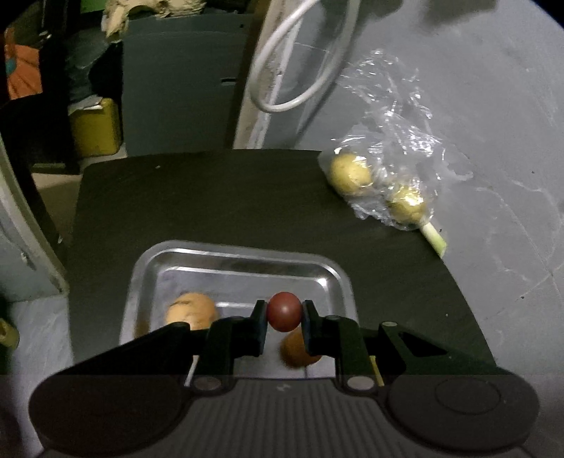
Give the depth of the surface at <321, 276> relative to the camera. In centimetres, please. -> Around 26.3 centimetres.
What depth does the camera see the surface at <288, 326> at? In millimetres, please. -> Around 138 millimetres.
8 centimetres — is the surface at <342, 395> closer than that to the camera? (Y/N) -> Y.
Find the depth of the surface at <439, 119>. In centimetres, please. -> Around 31.2 centimetres.
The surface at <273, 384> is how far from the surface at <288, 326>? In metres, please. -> Around 0.077 metres.
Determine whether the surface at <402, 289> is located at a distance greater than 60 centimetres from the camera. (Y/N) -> N.
